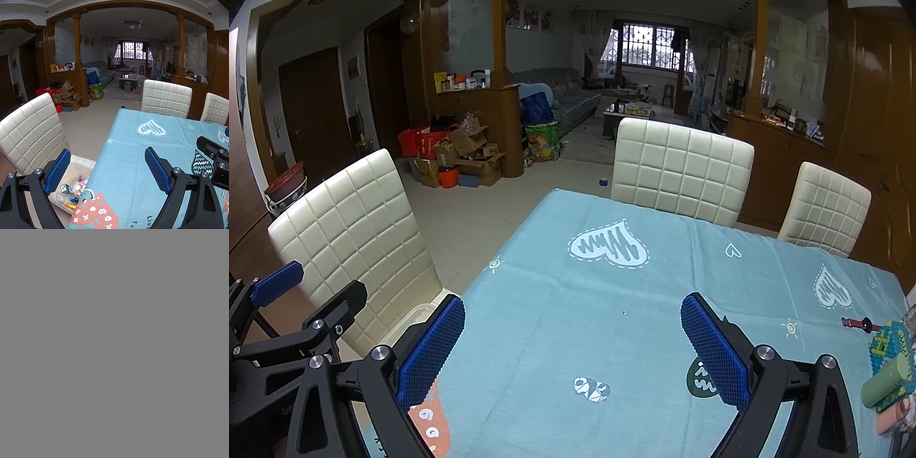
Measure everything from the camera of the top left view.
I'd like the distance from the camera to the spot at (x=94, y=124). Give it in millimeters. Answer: 1879
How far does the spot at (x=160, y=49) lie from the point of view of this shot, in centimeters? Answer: 442.0
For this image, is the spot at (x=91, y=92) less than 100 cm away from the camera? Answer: No
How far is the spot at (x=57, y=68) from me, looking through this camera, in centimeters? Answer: 217.4
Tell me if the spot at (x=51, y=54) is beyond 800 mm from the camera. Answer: Yes
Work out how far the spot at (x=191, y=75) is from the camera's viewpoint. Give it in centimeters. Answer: 178.8
